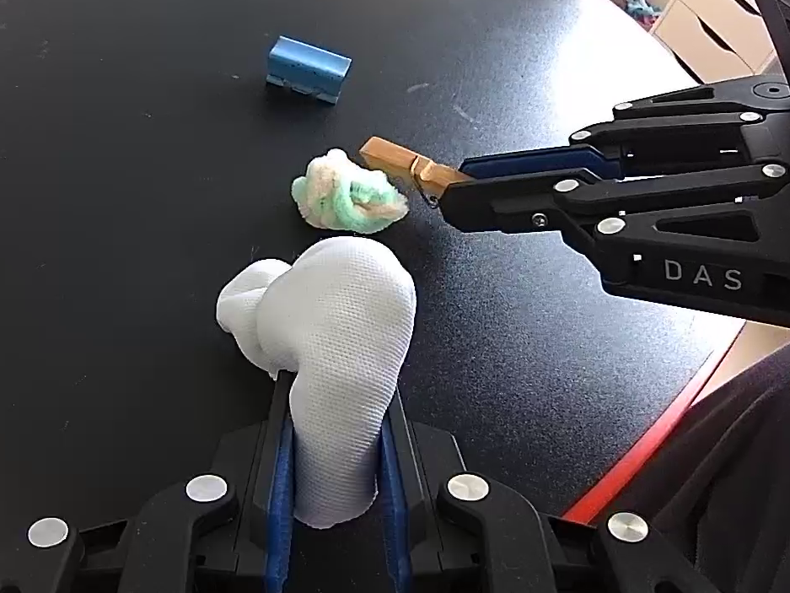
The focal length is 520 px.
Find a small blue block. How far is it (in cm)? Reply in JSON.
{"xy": [298, 66], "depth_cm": 19.5}
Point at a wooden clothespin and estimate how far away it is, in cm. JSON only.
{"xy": [429, 176], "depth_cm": 17.5}
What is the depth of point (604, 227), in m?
0.113
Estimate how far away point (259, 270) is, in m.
0.134
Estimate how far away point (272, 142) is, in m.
0.192
